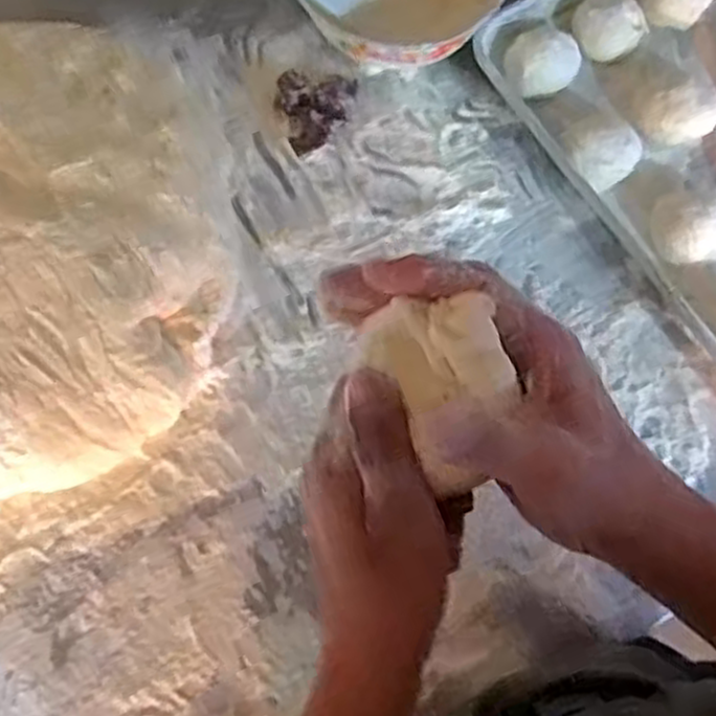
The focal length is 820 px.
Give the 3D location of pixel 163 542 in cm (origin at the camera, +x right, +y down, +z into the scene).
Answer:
(-14.3, 13.4, 63.2)

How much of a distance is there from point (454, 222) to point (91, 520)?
0.37 meters

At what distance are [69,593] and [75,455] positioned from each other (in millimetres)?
99

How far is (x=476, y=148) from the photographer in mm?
711

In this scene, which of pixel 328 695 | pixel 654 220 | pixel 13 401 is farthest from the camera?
pixel 654 220

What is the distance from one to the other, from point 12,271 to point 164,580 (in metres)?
0.25

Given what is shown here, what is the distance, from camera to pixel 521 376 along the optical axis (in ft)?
1.06

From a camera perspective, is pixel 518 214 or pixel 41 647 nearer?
pixel 41 647

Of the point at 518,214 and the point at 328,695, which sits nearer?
the point at 328,695

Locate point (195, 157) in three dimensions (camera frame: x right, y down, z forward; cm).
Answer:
(-13.5, -17.0, 67.8)

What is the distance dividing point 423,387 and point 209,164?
431 mm

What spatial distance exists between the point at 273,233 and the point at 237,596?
28.7 cm

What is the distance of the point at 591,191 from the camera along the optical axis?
65.5 cm

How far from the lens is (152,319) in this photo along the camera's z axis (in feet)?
2.05

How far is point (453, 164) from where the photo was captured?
70.6cm

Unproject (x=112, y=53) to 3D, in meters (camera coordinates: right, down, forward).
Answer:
(-0.207, -0.259, 0.681)

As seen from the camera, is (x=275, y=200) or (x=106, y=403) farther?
(x=275, y=200)

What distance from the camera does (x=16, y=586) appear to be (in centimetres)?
62.2

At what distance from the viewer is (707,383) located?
0.64 m

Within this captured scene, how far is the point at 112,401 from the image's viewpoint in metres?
0.61

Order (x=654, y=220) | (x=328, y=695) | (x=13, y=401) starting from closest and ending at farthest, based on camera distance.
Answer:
(x=328, y=695) < (x=13, y=401) < (x=654, y=220)

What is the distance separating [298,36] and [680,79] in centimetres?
34.9

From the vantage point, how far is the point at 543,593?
0.60 m
